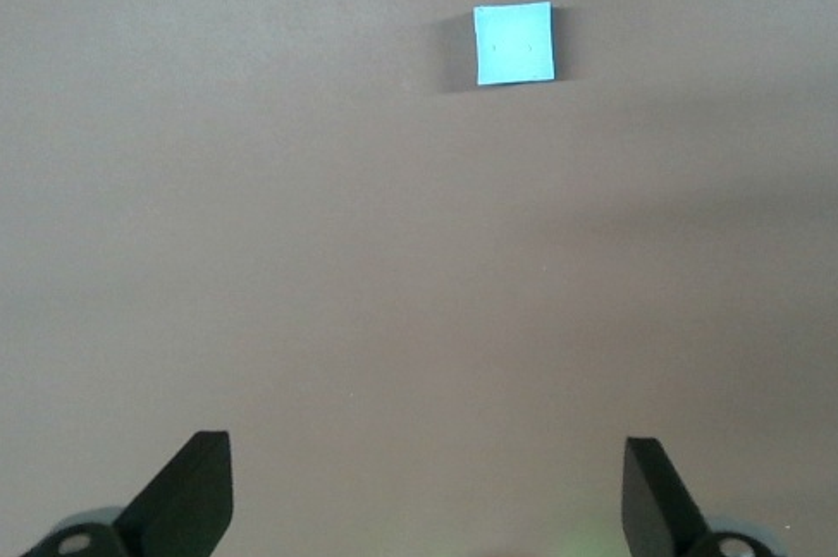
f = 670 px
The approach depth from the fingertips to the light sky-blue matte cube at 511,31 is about 37.1 centimetres.
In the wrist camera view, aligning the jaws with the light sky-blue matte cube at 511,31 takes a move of 4.2 centimetres right and 18.0 centimetres up.
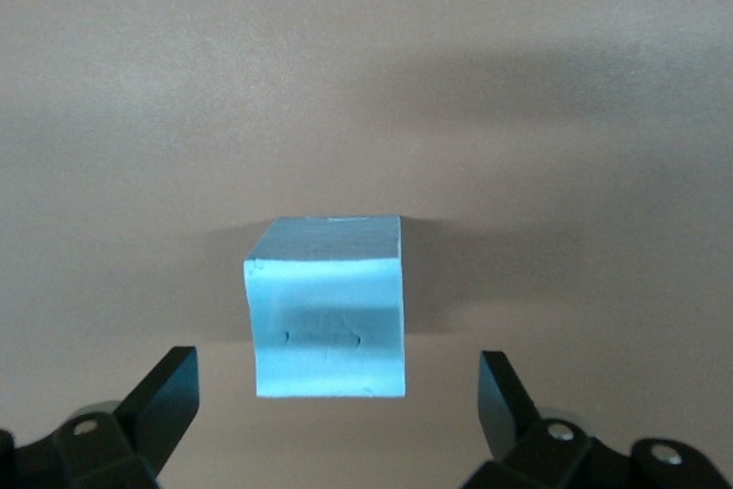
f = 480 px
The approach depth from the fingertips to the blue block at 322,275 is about 1.5 centimetres.
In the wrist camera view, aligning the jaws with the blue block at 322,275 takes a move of 0.7 centimetres left and 3.2 centimetres up.
